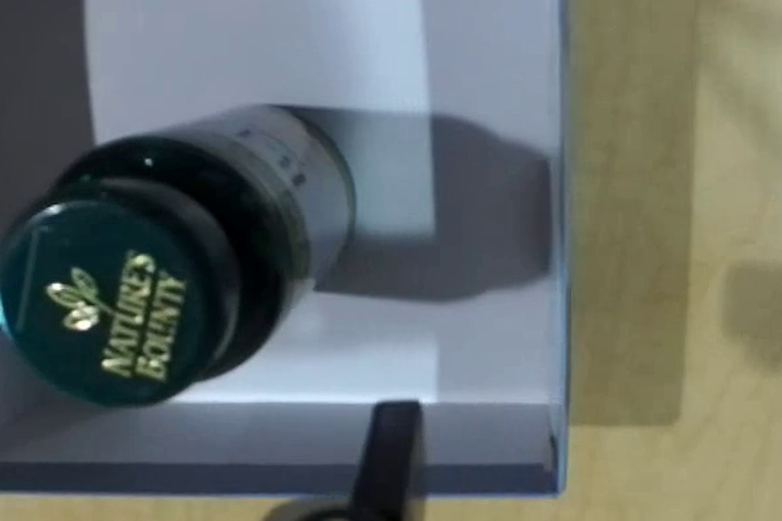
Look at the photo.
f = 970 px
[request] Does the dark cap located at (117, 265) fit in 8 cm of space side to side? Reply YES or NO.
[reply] YES
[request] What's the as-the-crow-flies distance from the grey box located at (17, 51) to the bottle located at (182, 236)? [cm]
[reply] 13.3
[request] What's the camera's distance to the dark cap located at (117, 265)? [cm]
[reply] 16.0
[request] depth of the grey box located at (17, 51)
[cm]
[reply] 25.4
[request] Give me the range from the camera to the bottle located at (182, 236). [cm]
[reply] 16.1
